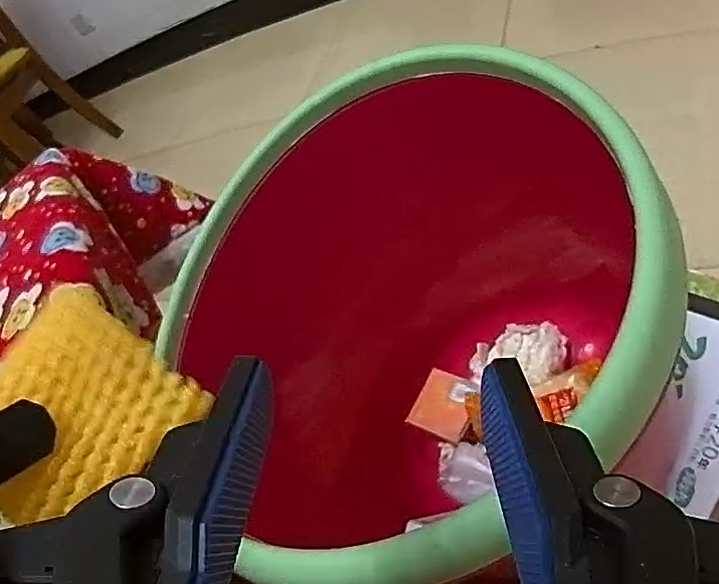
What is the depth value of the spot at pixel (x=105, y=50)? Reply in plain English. Seen from the camera, the spot at pixel (x=105, y=50) lies at a depth of 2.048 m.
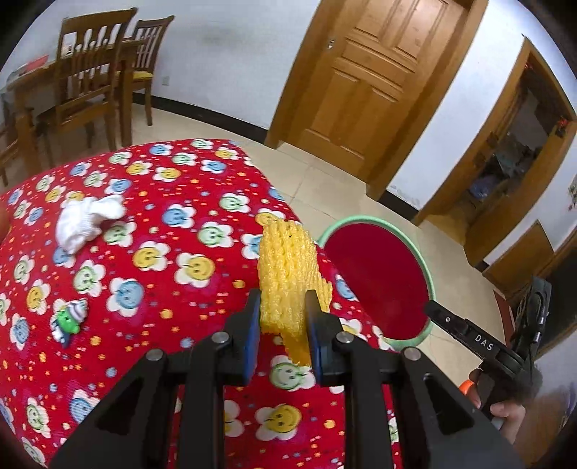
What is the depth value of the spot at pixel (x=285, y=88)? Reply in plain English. Seen from the camera, the spot at pixel (x=285, y=88) lies at a depth of 1.266 m.
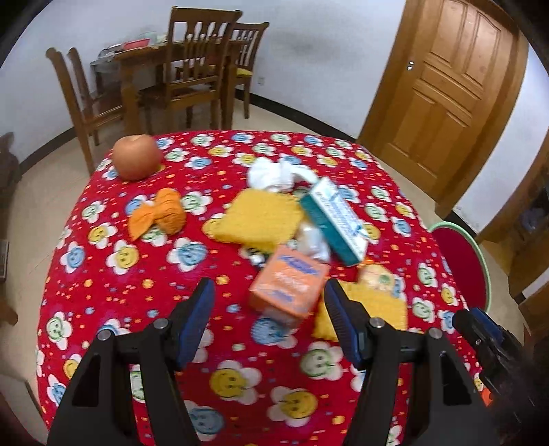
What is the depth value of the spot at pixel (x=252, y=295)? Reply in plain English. Seen from the camera, the spot at pixel (x=252, y=295) lies at a depth of 0.146 m.
